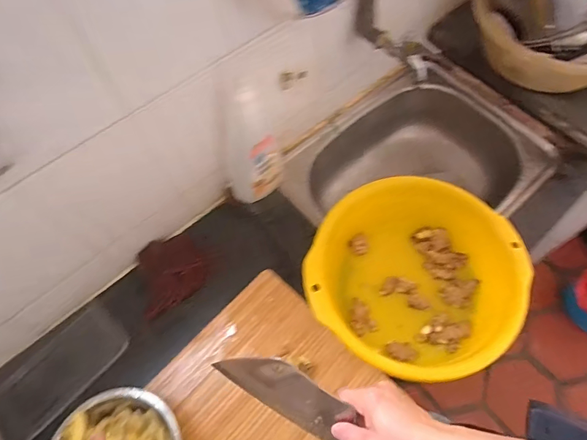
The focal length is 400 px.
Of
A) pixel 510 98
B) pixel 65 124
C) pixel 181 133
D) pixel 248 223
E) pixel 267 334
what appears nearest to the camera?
pixel 65 124

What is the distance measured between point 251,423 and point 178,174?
15.25 inches

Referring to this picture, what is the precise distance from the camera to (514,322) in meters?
0.52

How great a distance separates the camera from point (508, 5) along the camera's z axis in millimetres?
705

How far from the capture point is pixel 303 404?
0.42 meters

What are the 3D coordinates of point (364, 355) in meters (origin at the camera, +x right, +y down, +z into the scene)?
(0.091, 0.175, 0.512)

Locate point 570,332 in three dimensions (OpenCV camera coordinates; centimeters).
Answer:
(96.0, 39.0, 133.4)

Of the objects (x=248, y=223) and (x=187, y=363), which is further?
(x=248, y=223)

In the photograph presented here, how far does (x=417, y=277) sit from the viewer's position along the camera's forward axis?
0.67 meters

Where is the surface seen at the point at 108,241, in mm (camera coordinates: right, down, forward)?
(-287, 34, 647)

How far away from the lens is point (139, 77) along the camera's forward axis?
1.573 ft

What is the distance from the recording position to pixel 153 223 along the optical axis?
679mm

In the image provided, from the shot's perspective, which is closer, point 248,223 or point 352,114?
point 248,223

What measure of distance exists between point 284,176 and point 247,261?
16.9 centimetres

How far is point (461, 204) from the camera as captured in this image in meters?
0.61

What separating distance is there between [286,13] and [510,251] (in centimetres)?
44.8

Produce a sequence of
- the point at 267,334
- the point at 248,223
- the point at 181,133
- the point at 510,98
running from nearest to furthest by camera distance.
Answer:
the point at 181,133 → the point at 267,334 → the point at 248,223 → the point at 510,98

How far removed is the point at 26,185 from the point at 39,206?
42 millimetres

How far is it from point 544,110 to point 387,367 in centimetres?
60.5

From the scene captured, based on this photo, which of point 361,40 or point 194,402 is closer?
point 194,402

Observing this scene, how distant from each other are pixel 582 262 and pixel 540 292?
0.17 m

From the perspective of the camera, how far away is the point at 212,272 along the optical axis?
2.316ft

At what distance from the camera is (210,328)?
2.162ft
